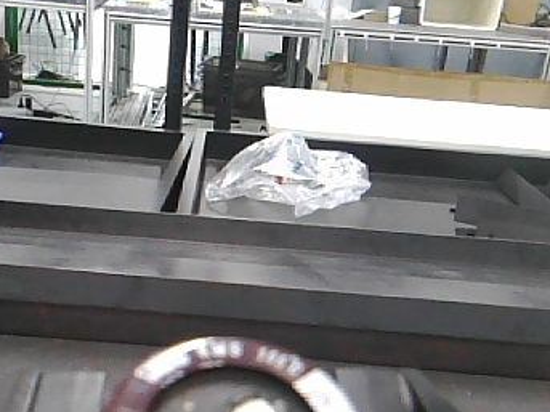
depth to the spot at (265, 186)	1432 mm
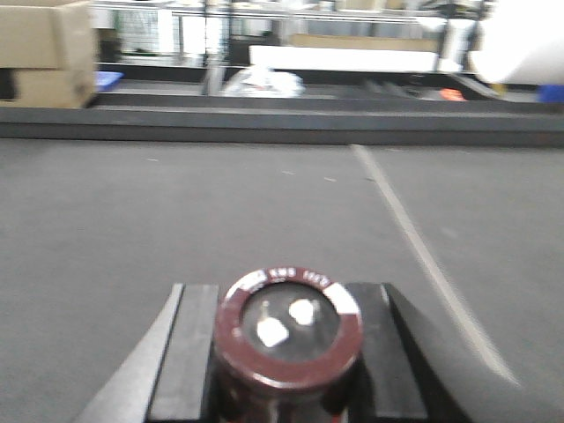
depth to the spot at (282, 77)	1797 mm
